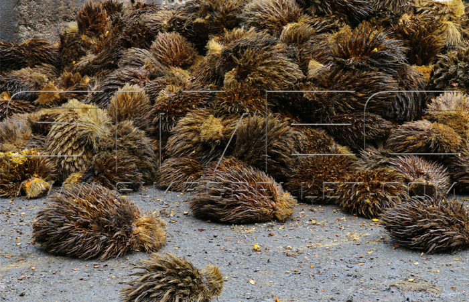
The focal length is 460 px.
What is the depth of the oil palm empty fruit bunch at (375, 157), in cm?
485.5
